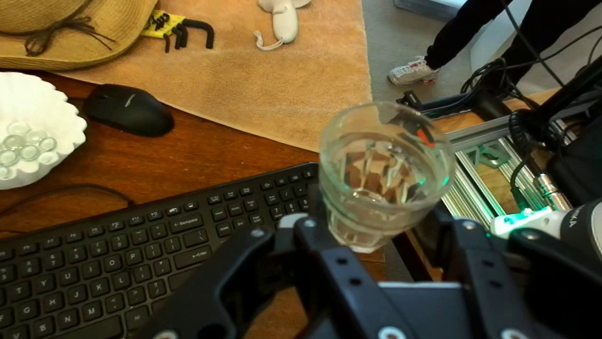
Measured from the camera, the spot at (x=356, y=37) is 635 mm away.
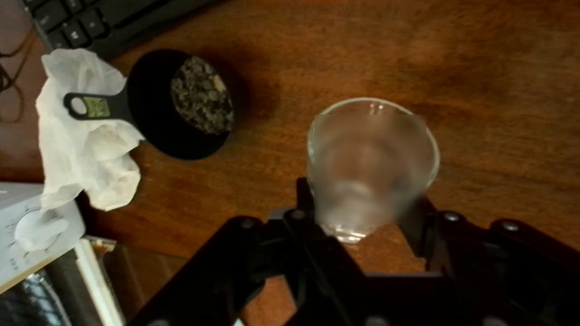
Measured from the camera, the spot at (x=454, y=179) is 217 mm away.
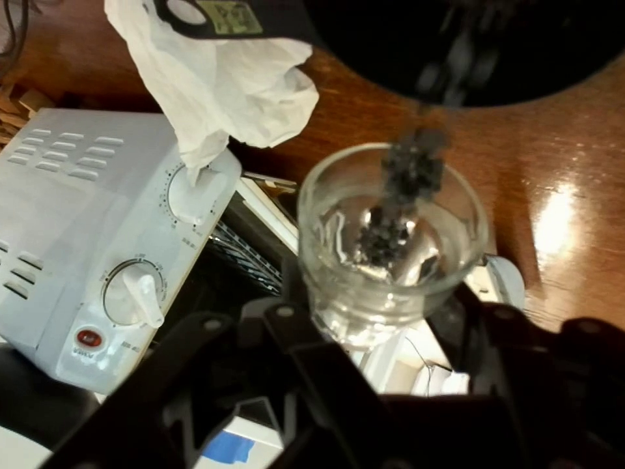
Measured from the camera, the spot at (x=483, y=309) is 133 mm away.
